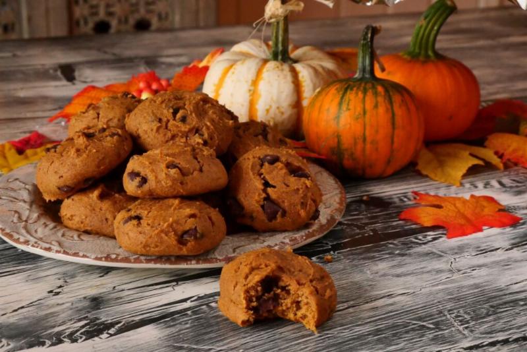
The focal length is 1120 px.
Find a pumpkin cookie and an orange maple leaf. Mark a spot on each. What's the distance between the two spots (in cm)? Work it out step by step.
Pumpkin cookie: pixel (276, 289), depth ≈ 59.2 cm
Orange maple leaf: pixel (458, 213), depth ≈ 71.4 cm
Difference in the image plane ≈ 12.3 cm
Depth difference = 71.4 − 59.2 = 12.2 cm
Total distance = √(difference in the image plane² + depth difference²) = √(12.3² + 12.2²) = 17.3 cm
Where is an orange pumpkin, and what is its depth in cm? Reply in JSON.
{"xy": [363, 120], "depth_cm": 74.9}
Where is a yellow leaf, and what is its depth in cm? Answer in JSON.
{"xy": [453, 161], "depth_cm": 78.5}
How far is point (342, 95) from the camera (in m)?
0.754
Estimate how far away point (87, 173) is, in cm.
63.8
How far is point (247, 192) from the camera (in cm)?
65.1
